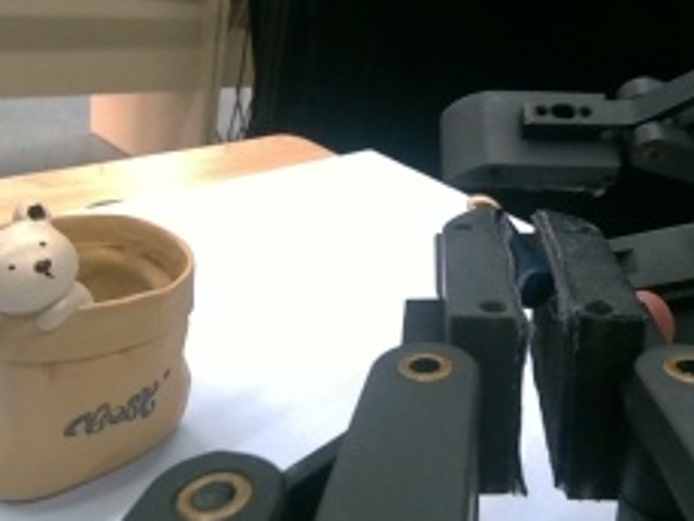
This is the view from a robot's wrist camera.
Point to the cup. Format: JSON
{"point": [59, 377]}

